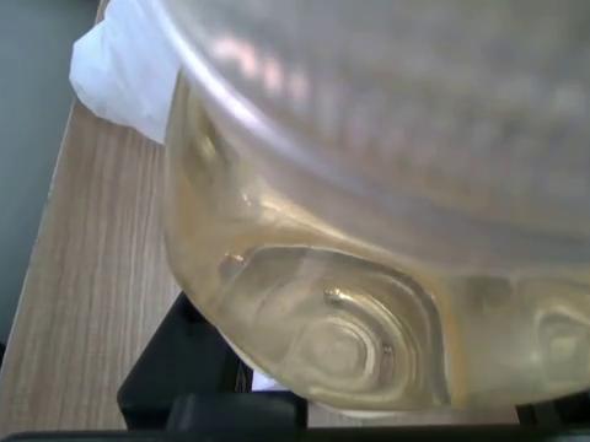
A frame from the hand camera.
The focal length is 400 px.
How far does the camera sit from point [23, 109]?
45.2 inches
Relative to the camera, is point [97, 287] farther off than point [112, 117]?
nope
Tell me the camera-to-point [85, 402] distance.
7.7 inches
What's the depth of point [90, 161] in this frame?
10.9 inches
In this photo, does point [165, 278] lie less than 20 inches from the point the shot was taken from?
yep
